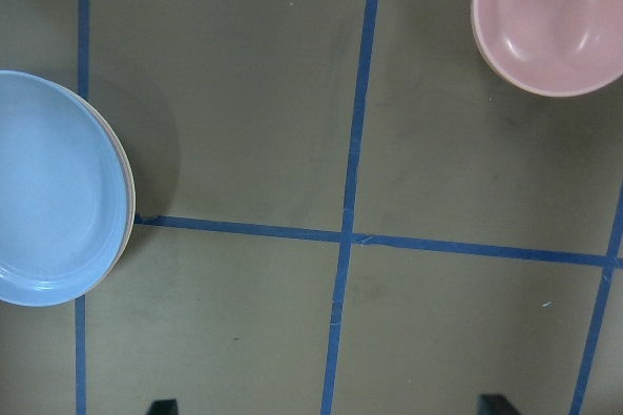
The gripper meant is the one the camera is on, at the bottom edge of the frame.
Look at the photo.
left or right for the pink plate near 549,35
right

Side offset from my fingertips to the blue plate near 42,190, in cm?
It comes to 23.8 cm left.

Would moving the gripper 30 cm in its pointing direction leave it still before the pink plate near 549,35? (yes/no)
no

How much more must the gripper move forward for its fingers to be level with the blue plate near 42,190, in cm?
Around 29.5 cm forward.

